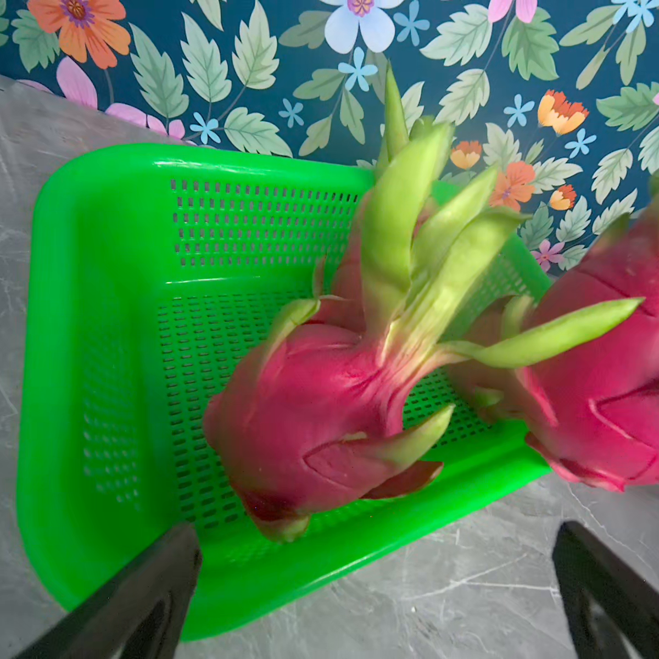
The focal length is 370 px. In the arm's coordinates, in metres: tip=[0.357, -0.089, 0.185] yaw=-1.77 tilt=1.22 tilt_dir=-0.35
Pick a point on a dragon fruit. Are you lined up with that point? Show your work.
Dragon fruit: pixel (310, 440)
Spot straight below the gripper: (308, 589)
Error right in the picture ≈ -0.014 m
Error up in the picture ≈ 0.042 m
Picture right, in the arm's axes = (cos(yaw), sin(yaw)) = (cos(-1.77), sin(-1.77)) = (-0.198, -0.980)
Picture up, in the arm's axes = (-sin(yaw), cos(yaw)) = (0.980, -0.198)
Move = error right × picture right + error up × picture up = -0.014 × (-0.198, -0.980) + 0.042 × (0.980, -0.198) = (0.044, 0.005) m
New position = tip + move = (0.357, -0.089) + (0.044, 0.005) = (0.401, -0.084) m
Length of the move = √(0.044² + 0.005²) = 0.044 m
Lined up (within 0.02 m)? 0.044 ≥ 0.02, so no
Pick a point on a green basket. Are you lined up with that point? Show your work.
Green basket: pixel (182, 239)
Spot straight below the gripper: (308, 589)
Error right in the picture ≈ -0.119 m
Error up in the picture ≈ 0.219 m
Picture right, in the arm's axes = (cos(yaw), sin(yaw)) = (cos(-1.77), sin(-1.77)) = (-0.198, -0.980)
Picture up, in the arm's axes = (-sin(yaw), cos(yaw)) = (0.980, -0.198)
Move = error right × picture right + error up × picture up = -0.119 × (-0.198, -0.980) + 0.219 × (0.980, -0.198) = (0.238, 0.073) m
New position = tip + move = (0.357, -0.089) + (0.238, 0.073) = (0.595, -0.016) m
Length of the move = √(0.238² + 0.073²) = 0.249 m
Lined up (within 0.02 m)? 0.249 ≥ 0.02, so no
